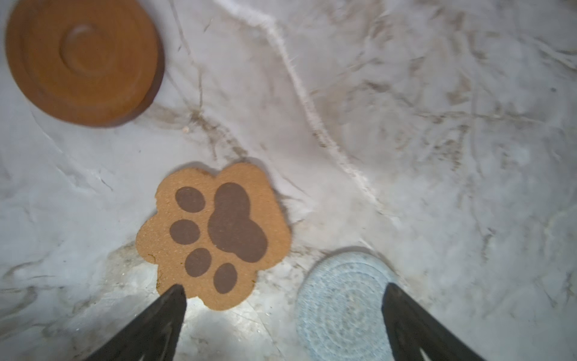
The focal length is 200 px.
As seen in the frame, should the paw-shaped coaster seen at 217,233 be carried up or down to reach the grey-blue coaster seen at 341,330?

down

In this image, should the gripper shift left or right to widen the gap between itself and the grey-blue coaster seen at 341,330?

left

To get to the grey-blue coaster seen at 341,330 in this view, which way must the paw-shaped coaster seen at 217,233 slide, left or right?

right

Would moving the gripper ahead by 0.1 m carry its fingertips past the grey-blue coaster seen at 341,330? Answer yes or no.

Yes.

